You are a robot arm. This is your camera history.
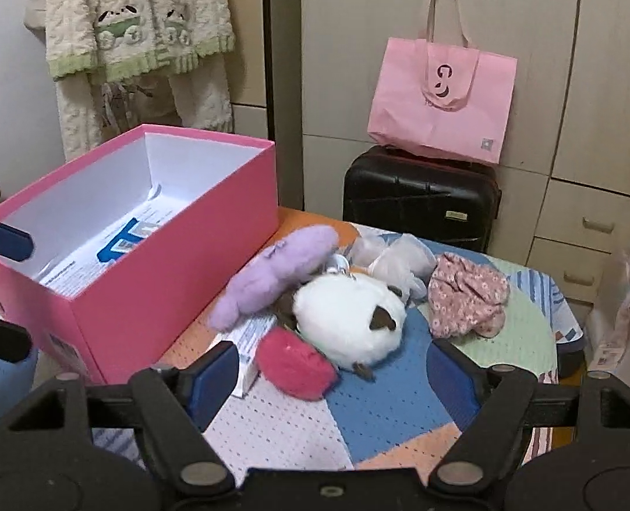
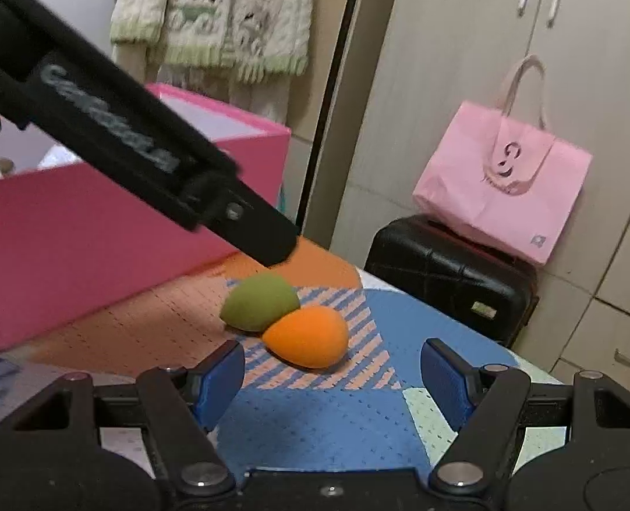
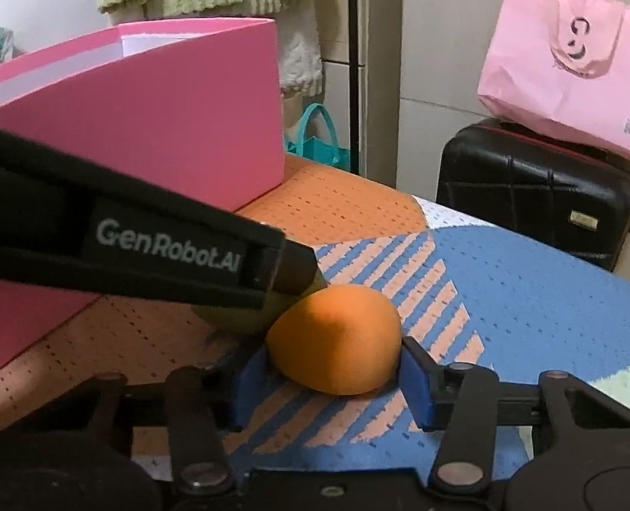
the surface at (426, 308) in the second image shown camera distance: 38 cm
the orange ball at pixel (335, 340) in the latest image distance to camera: 14 cm
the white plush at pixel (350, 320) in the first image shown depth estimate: 31 cm
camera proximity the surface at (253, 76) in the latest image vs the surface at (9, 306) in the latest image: the surface at (9, 306) in the latest image
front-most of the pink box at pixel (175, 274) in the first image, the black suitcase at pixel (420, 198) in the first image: the pink box
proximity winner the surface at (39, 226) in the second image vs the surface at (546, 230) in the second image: the surface at (39, 226) in the second image
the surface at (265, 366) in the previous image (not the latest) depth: 27 cm
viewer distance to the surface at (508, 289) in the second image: 77 cm
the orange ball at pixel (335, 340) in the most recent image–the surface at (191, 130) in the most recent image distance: 14 cm
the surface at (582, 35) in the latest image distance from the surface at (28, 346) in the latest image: 80 cm
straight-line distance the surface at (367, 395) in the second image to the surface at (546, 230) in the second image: 65 cm
